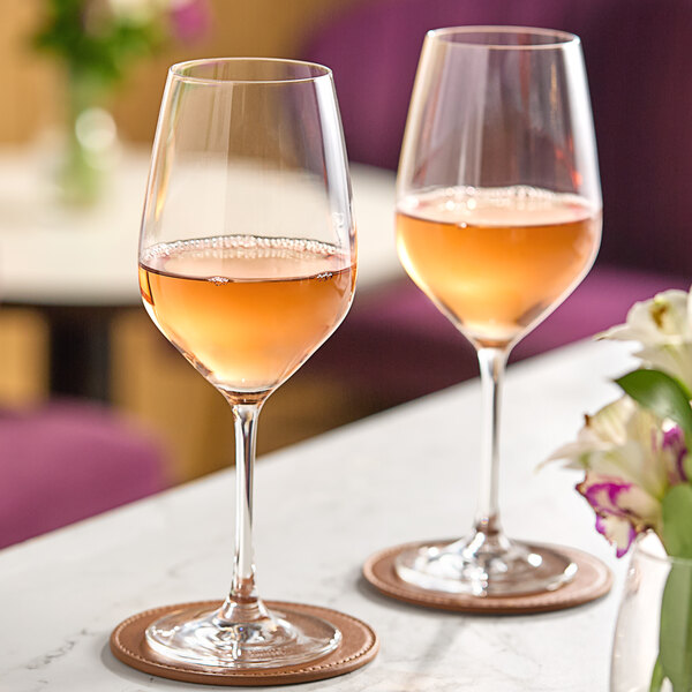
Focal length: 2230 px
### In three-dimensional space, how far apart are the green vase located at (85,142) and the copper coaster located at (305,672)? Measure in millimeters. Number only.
1590

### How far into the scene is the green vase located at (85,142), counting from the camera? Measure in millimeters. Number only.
2350

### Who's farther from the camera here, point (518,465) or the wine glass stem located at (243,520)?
point (518,465)

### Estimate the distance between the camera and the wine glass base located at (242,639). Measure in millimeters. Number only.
839

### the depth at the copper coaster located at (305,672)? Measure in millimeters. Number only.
816

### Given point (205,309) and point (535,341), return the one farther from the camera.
point (535,341)

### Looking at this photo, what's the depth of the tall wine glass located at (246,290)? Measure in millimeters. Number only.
813

